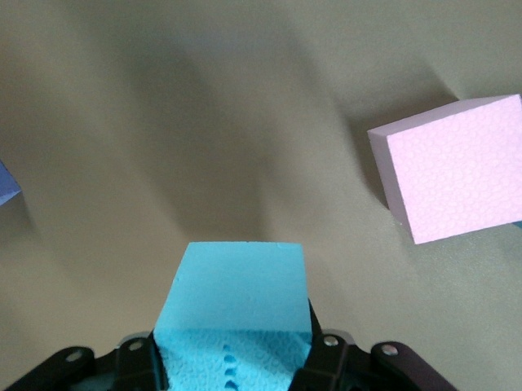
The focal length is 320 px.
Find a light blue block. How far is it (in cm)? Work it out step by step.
Position in the image: (232, 330)
Edge pixels: (159, 316), (309, 316)
Size in the image = 309 - 159 = 150 px
True size: about 5.6 cm
Distance = focal length * true size / size in the image = 320 * 5.6 / 150 = 11.9 cm
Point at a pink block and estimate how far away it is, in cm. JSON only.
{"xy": [449, 159], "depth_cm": 15.1}
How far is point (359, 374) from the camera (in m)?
0.10
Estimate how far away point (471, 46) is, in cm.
19.0
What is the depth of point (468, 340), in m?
0.24
